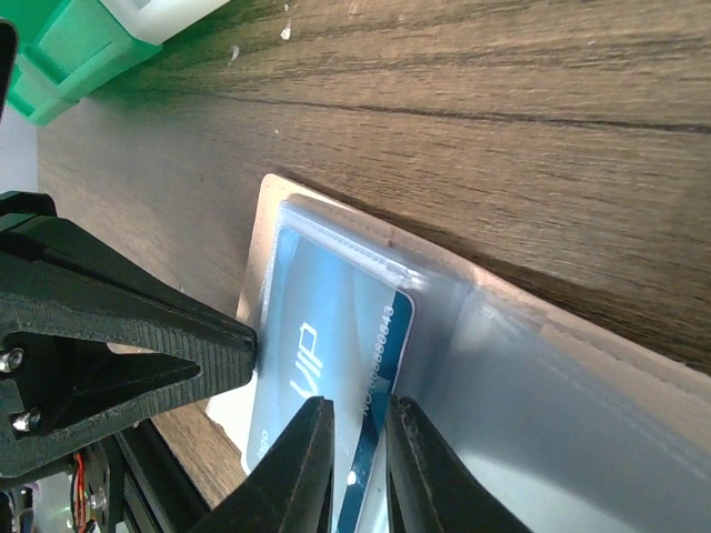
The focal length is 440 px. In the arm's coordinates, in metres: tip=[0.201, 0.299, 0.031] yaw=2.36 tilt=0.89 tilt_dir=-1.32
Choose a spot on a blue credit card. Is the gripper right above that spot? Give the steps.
Blue credit card: pixel (334, 332)
Going straight down, the gripper lands at: (370, 419)
Offset right in the image ≈ -0.012 m
Offset up in the image ≈ 0.018 m
Image right, in the arm's axes = (cos(yaw), sin(yaw)) = (cos(2.36), sin(2.36)) = (-0.710, 0.704)
Image up, in the arm's axes = (-sin(yaw), cos(yaw)) = (-0.704, -0.710)
Move = offset right × image right + offset up × image up = -0.012 × (-0.710, 0.704) + 0.018 × (-0.704, -0.710) = (-0.004, -0.021) m
New position = tip + move = (0.201, 0.299) + (-0.004, -0.021) = (0.197, 0.278) m
Length of the move = √((-0.004)² + (-0.021)²) = 0.021 m
Lined up (within 0.02 m)? 0.021 ≥ 0.02, so no
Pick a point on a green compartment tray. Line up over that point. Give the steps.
Green compartment tray: pixel (74, 47)
Going straight down, the gripper lands at: (370, 419)
Offset right in the image ≈ -0.144 m
Offset up in the image ≈ 0.124 m
Image right, in the arm's axes = (cos(yaw), sin(yaw)) = (cos(2.36), sin(2.36)) = (-0.710, 0.704)
Image up, in the arm's axes = (-sin(yaw), cos(yaw)) = (-0.704, -0.710)
Move = offset right × image right + offset up × image up = -0.144 × (-0.710, 0.704) + 0.124 × (-0.704, -0.710) = (0.015, -0.189) m
New position = tip + move = (0.201, 0.299) + (0.015, -0.189) = (0.216, 0.110) m
Length of the move = √(0.015² + (-0.189)²) = 0.190 m
Lined up before the move (within 0.02 m)? 0.190 ≥ 0.02, so no
